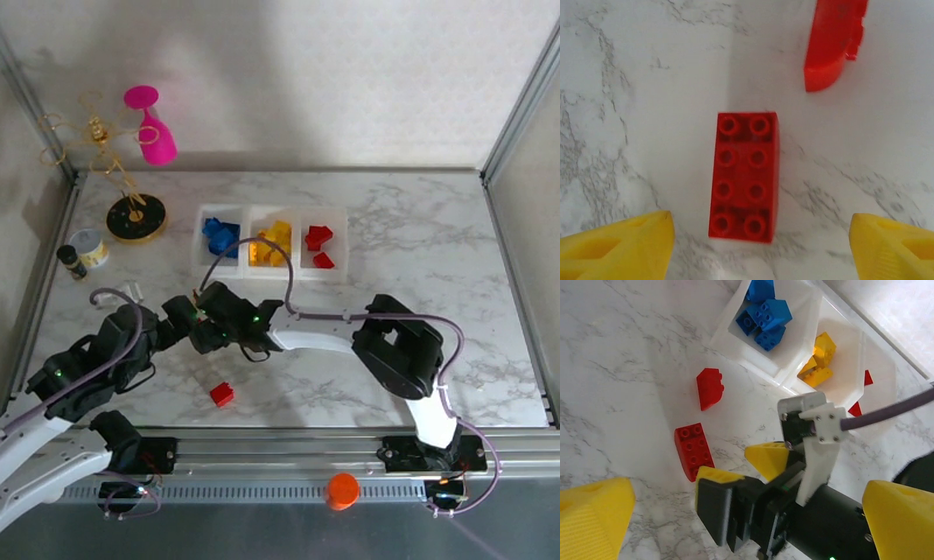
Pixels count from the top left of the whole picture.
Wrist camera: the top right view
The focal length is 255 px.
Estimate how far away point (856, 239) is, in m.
0.089
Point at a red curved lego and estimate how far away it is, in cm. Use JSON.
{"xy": [835, 35], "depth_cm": 11.7}
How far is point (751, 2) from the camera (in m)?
0.168
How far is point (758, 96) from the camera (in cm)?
15.3
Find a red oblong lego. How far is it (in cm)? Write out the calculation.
Location: (746, 176)
Opposite edges: (741, 239), (751, 112)
Span in pixels = sqrt((751 - 741)^2 + (239 - 112)^2) = 127 px
Physical span ≈ 6.2 cm
Depth = focal length * physical span / span in pixels = 255 * 6.2 / 127 = 12.4 cm
